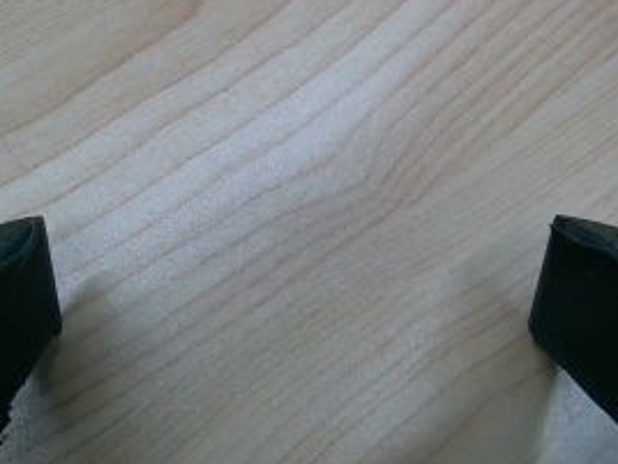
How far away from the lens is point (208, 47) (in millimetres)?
120

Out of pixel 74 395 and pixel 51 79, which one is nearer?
pixel 74 395

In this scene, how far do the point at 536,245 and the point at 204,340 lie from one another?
6.9 centimetres

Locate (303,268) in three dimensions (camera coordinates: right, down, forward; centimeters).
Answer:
(-0.1, 0.7, 9.9)

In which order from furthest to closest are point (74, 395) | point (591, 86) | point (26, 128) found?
point (591, 86), point (26, 128), point (74, 395)

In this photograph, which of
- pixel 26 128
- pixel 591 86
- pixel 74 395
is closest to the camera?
pixel 74 395

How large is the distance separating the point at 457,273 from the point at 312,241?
0.096 feet

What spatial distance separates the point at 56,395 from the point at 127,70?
74 mm

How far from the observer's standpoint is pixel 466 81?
0.12m

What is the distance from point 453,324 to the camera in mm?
97

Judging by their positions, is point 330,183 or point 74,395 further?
point 330,183

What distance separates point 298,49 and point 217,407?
8.4cm

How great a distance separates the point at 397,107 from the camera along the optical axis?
118 mm

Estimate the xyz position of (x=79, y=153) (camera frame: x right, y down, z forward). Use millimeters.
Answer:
(-50, -17, 104)

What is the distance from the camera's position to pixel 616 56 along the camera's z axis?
13.1 centimetres

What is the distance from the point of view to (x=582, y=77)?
127 mm

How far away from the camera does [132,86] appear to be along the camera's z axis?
113 mm

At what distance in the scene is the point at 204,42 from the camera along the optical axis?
120 millimetres

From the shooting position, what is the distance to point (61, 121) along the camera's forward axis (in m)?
0.11

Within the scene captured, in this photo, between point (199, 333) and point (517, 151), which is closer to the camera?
point (199, 333)

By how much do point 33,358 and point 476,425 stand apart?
7.5cm

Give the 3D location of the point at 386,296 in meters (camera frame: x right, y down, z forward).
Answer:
(0.015, 0.013, 0.098)
